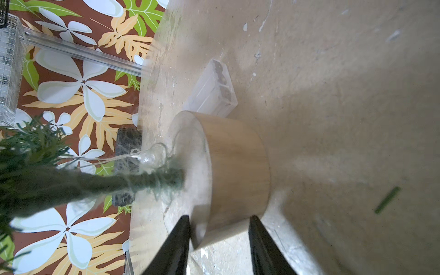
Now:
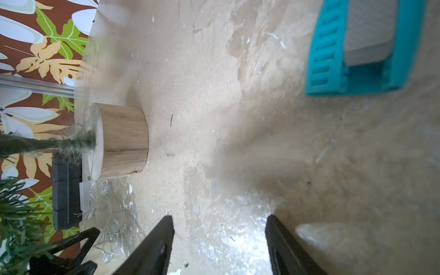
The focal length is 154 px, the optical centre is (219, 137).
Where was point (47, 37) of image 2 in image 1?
[126, 10]
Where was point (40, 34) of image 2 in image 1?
[121, 6]
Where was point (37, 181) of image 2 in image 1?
[103, 152]
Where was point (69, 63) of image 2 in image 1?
[141, 40]
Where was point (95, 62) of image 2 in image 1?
[170, 41]
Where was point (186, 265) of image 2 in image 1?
out of view
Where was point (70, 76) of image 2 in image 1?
[140, 54]
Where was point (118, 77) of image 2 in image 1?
[205, 63]
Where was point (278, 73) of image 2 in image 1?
out of view
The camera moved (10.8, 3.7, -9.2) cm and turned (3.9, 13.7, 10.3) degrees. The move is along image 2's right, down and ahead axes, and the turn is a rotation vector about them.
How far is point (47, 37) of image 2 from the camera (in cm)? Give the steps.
In image 1: (126, 10)
Lens distortion: small, but non-square pixels can throw off triangulation
Depth by eye ≈ 46.0 cm
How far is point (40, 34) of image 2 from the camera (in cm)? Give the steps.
In image 1: (121, 6)
Lens distortion: small, but non-square pixels can throw off triangulation
Depth by eye ≈ 44.6 cm
